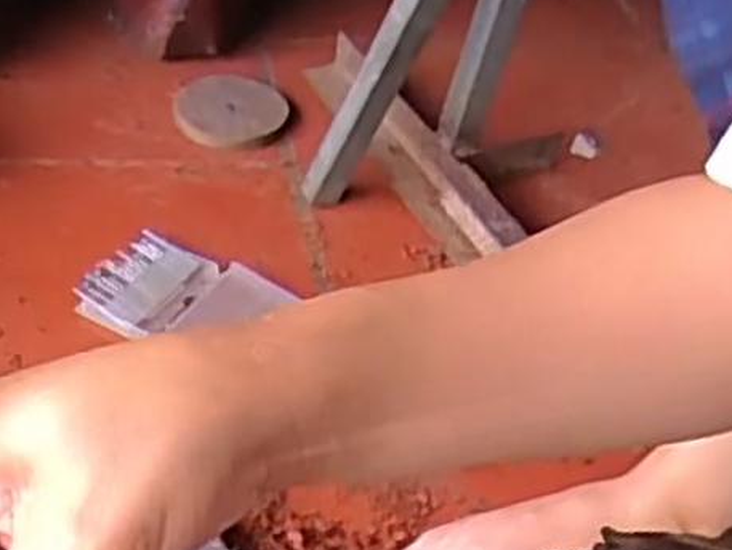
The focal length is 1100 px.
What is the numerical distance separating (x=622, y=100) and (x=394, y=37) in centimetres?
32.7

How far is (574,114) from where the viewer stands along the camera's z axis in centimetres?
105.5

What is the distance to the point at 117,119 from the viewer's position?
0.948 metres

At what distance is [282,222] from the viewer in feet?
2.815

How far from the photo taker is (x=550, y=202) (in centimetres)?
93.5

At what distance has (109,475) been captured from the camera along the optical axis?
0.231m

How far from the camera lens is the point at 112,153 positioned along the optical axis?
35.89 inches

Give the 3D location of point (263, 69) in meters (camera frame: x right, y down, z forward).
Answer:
(-0.097, -0.188, 1.018)

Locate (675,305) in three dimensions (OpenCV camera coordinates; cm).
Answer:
(8.7, 0.9, 34.3)

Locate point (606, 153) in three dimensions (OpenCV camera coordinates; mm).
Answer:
(198, -103, 1006)

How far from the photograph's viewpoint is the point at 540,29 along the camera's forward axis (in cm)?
107.2

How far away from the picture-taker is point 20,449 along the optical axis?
0.769ft

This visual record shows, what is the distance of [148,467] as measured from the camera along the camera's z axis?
0.234 meters
